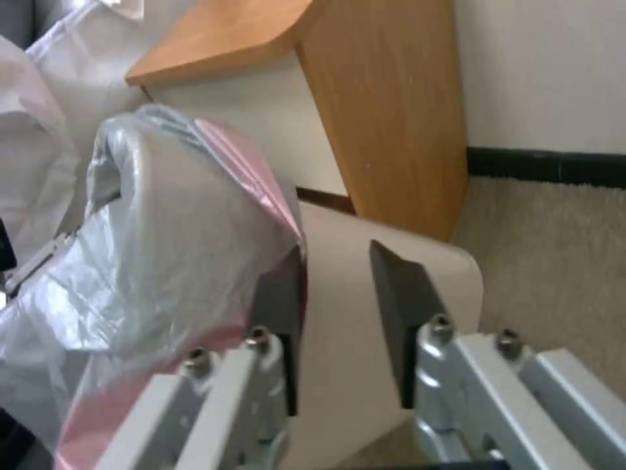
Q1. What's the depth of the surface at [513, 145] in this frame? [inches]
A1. Close to 23.4in.

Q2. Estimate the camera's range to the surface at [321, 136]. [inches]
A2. Close to 13.2in.

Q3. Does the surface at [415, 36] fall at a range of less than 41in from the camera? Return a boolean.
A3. True

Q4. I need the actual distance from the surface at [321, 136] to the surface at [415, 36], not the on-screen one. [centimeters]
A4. About 19.7cm apart.

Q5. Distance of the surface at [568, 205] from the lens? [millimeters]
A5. Approximately 553mm.

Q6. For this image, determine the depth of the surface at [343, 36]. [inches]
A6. The surface at [343, 36] sits about 12.4in away.

